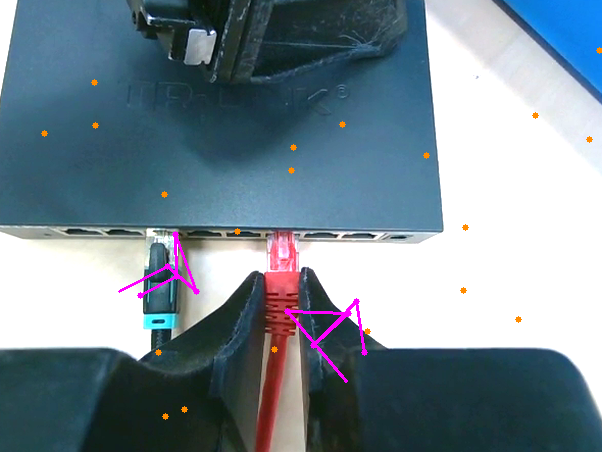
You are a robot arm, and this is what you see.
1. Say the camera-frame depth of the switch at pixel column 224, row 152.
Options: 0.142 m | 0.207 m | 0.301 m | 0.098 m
0.142 m
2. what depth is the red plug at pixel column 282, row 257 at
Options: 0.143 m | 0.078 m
0.143 m
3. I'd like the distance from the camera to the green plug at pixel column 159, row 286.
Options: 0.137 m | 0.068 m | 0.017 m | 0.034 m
0.137 m
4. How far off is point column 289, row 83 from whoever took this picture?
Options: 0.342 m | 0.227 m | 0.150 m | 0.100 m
0.150 m
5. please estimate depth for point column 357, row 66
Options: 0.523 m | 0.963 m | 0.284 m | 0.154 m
0.154 m
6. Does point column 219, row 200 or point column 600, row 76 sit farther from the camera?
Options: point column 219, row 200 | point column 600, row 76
point column 600, row 76
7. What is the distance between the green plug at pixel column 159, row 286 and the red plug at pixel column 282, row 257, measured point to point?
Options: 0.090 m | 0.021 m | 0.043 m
0.043 m
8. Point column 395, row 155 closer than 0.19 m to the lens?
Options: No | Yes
Yes
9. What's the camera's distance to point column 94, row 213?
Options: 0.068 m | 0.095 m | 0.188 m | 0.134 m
0.134 m
